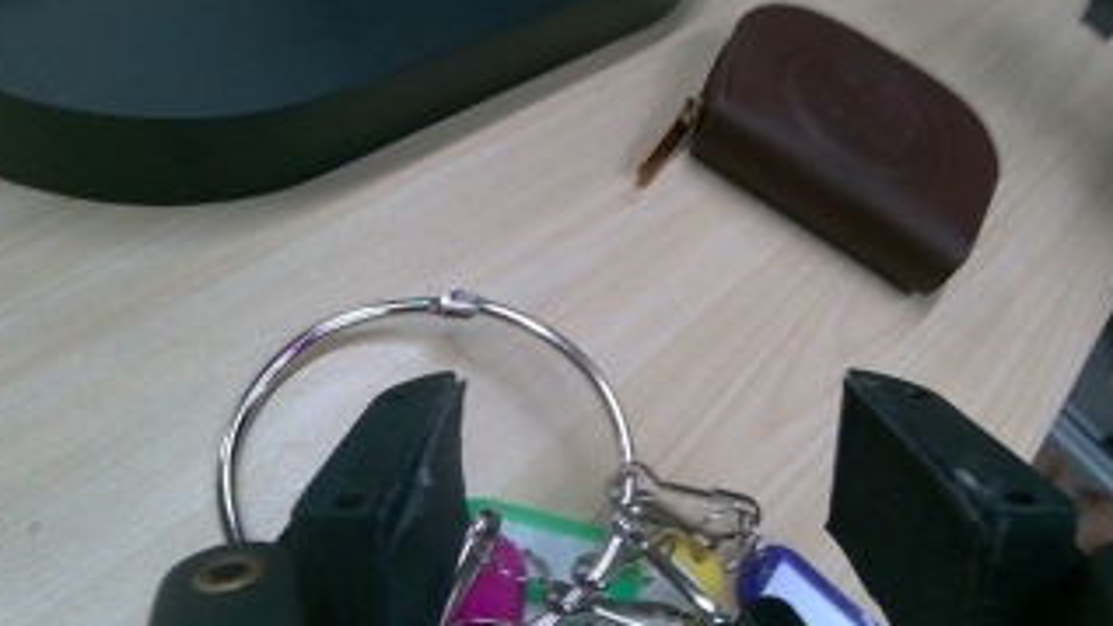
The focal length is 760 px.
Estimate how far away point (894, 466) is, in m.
0.09
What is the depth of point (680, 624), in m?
0.17
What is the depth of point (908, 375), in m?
0.25
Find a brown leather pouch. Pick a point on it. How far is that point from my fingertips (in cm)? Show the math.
Where the fingertips would meet: pixel (642, 432), depth ≈ 11.4 cm
Brown leather pouch: pixel (820, 124), depth ≈ 24.8 cm
Forward = object depth - fingertip depth = 24.8 - 11.4 = 13.4 cm
Right of the fingertips ≈ 7.0 cm
Down from the fingertips ≈ -9.2 cm
Total distance = sqrt(forward^2 + right^2 + down^2) = sqrt(13.4^2 + 7.0^2 + (-9.2)^2) = 17.7 cm
